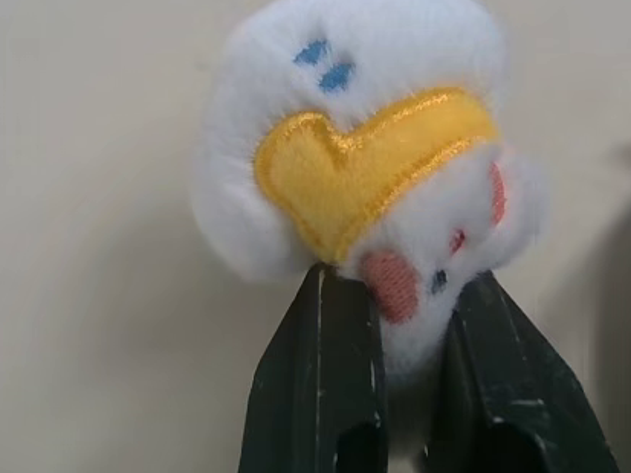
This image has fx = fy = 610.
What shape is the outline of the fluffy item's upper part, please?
Its upper part has a soft, rounded outline.
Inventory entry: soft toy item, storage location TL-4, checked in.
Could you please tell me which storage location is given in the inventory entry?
The storage location given is TL-4.
what depth is the white plush charm at pixel <362, 156> at
Round it. Answer in a sentence.
The z-distance from the camera to the white plush charm at pixel <362, 156> is 0.08 m.
Depth to the surface at <543, 400>, please. Round it. Answer in a sentence.
Looking through the camera, the surface at <543, 400> is about 0.06 m away.
depth of the surface at <460, 215>
Round it. Answer in a sentence.
The camera sees the surface at <460, 215> at a depth of 0.07 m.
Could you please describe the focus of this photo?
Soft and slightly blurry
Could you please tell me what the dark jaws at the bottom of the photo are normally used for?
Gripping and holding objects
